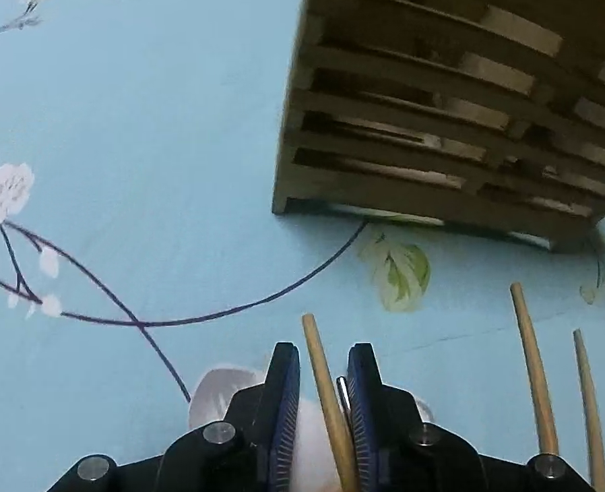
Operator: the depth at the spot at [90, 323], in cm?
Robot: It's roughly 11.9 cm from the lens.
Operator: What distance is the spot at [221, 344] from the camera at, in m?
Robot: That's 0.125 m.
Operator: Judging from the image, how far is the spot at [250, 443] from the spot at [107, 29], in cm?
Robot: It comes to 22.5 cm.
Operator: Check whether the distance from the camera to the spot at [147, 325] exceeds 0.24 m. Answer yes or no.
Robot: No
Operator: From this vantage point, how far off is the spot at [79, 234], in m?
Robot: The camera is 0.133 m from the spot at [79, 234].
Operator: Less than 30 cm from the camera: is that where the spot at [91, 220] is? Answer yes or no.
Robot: Yes
